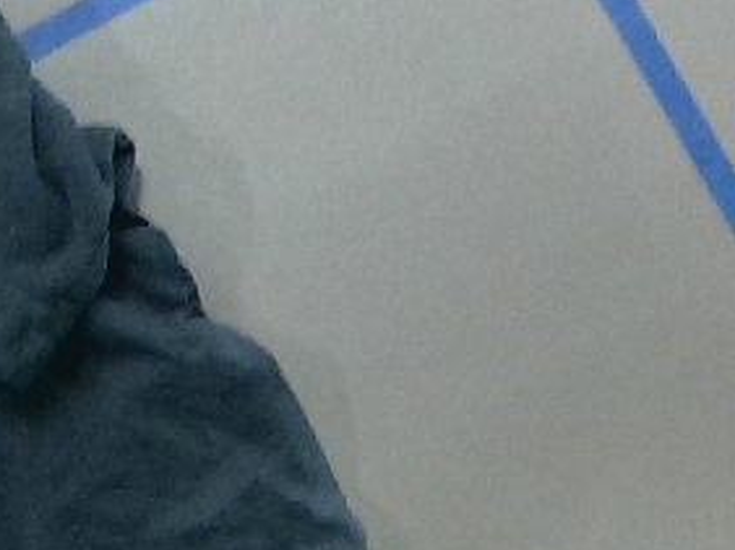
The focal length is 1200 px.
<question>I'd like the distance from the camera to point <183, 238>.</question>
<answer>35.3 centimeters</answer>
<question>Point <728, 22> is how far from the camera?</question>
<answer>36.8 centimeters</answer>
<question>Point <585, 381>: less than 20 centimeters from camera?</question>
<answer>No</answer>
<question>What depth does the camera see point <733, 384> at?</question>
<answer>35.5 centimeters</answer>
<question>What distance is point <84, 95> from the camera at?</question>
<answer>35.7 centimeters</answer>
